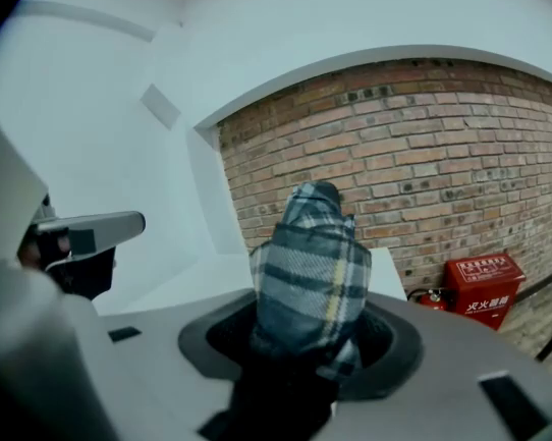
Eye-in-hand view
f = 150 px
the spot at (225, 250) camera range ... 33 inches.
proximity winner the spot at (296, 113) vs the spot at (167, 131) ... The spot at (296, 113).
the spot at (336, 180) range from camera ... 24 inches.
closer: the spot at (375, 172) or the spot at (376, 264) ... The spot at (376, 264).
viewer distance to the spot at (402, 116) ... 16 inches.
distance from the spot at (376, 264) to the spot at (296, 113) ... 27 inches.
